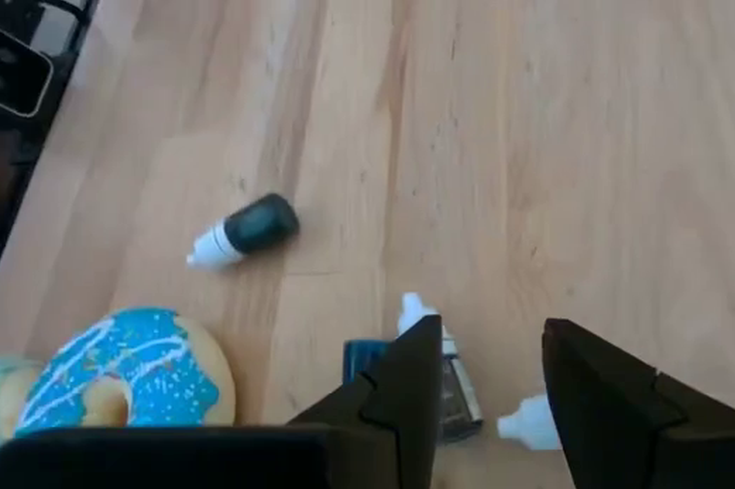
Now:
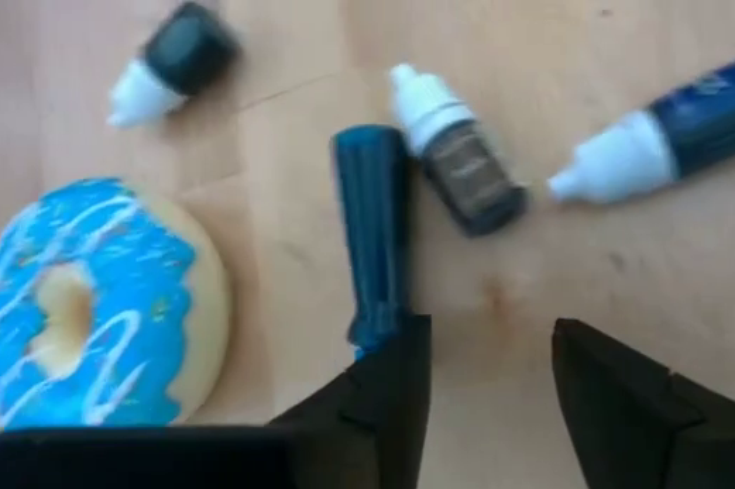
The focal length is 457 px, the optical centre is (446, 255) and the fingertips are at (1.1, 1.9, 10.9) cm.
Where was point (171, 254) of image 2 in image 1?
[200, 395]
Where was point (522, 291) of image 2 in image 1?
out of view
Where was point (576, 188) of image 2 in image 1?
[516, 433]
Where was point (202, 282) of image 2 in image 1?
[216, 419]
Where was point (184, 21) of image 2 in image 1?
[263, 208]
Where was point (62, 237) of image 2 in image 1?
[123, 358]
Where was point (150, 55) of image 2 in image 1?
[231, 227]
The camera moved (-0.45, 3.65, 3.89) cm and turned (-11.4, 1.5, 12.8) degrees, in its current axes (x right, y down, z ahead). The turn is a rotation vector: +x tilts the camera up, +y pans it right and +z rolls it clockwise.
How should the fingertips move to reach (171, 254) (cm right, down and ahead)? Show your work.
Match in image 1: (200, 395)
Lens distortion: small
With the camera's turn undone = (200, 395) rotated by (11.4, -1.5, -12.8) degrees = (223, 352)
Shift in y = 352 − 254 = 98 px
Pixels from centre = 352 − 255 = 97 px
Depth = (focal length × move down − pixels from centre × move ahead) / shift = (457 × 3.65 − 97 × 3.89) / 98 = (1668.05 − 377.33) / 98 = 1290.72 / 98 = 13.2 cm
Right of the camera = (x − centre x) × depth / focal length = (171 − 446) × 13.2 / 457 = -7.9 cm
Down from the camera = (y − centre y) × depth / focal length = (254 − 255) × 13.2 / 457 = 0.0 cm
Offset = (right, down, depth) − fingertips = (-7.9, 0.0, 13.2) − (1.1, 1.9, 10.9) = (-9.0, -1.9, 2.3) cm
Between the fingers? no
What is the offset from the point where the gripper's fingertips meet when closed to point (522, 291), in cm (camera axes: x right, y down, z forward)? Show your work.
Match in image 1: out of view, so can't triangulate
Depth ≈ 12.2 cm
Right of the camera = (x − centre x) × depth / focal length = (522 − 446) × 12.2 / 457 = 2.0 cm
Down from the camera = (y − centre y) × depth / focal length = (291 − 255) × 12.2 / 457 = 1.0 cm
Offset = (right, down, depth) − fingertips = (2.0, 1.0, 12.2) − (1.1, 1.9, 10.9) = (0.9, -0.9, 1.3) cm
Between the fingers? no
